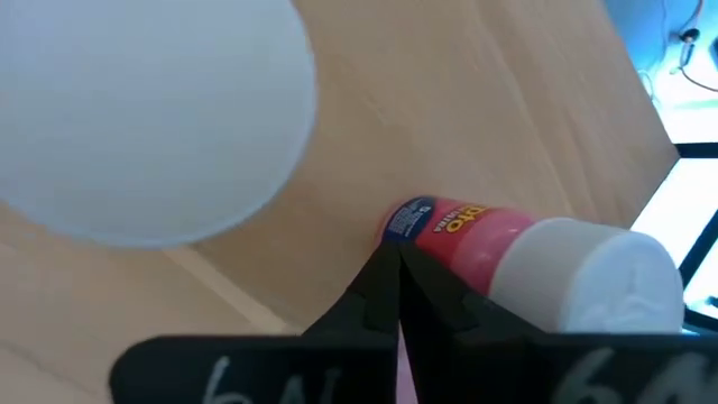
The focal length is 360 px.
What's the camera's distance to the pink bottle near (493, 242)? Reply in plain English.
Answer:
Along the camera's viewing axis, the pink bottle near (493, 242) is 0.099 metres out.
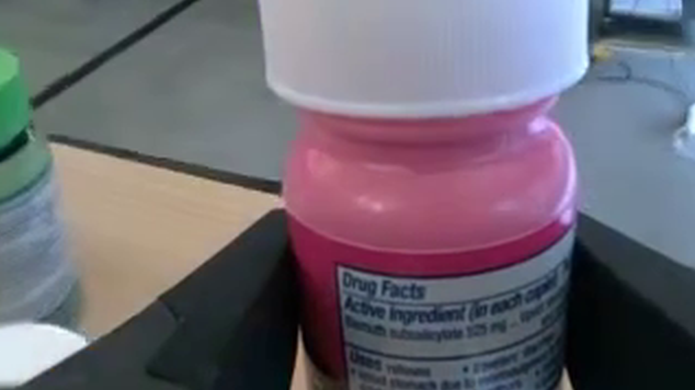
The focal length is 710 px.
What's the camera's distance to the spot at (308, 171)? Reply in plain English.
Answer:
Along the camera's viewing axis, the spot at (308, 171) is 0.083 metres out.
